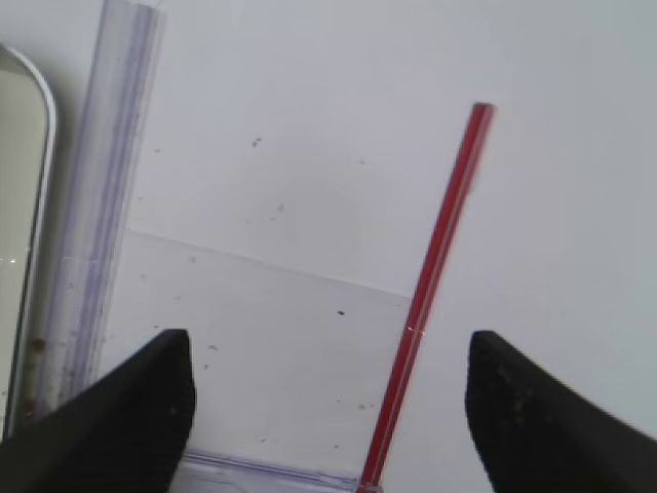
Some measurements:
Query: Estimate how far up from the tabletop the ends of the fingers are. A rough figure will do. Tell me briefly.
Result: The drop is 14 centimeters.
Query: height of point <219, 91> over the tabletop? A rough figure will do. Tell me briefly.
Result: Its height is 0 centimeters.
